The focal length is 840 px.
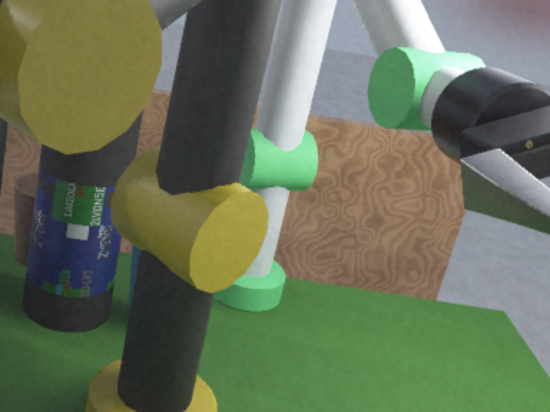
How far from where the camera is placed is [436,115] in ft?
2.017

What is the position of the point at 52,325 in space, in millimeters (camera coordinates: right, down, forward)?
(-212, 115, 789)

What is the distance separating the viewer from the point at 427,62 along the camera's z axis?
2.177 ft

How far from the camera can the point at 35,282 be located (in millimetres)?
782

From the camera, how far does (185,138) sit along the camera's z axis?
57.3 cm

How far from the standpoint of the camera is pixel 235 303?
900 millimetres

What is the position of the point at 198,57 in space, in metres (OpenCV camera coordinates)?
(-0.051, -0.099, 0.554)

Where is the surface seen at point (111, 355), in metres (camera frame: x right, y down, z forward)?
(-0.153, 0.140, 0.778)

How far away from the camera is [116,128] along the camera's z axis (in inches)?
15.23

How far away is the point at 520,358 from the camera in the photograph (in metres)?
0.955

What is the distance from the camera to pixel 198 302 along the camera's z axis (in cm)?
62.8

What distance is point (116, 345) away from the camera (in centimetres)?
79.5
